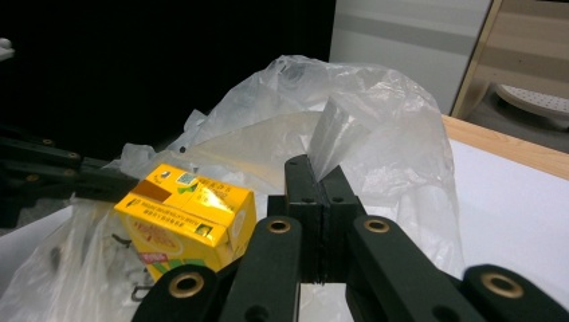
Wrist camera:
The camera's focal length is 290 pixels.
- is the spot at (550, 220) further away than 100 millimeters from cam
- yes
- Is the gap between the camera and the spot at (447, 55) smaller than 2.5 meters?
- yes
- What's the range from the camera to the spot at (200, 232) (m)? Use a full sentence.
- Measured from the camera, the spot at (200, 232) is 0.138 meters away.
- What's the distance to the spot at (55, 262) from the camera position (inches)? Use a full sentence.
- The spot at (55, 262) is at a depth of 8.6 inches.
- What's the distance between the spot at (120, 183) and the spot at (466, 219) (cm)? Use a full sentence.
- The spot at (120, 183) and the spot at (466, 219) are 30.3 centimeters apart.
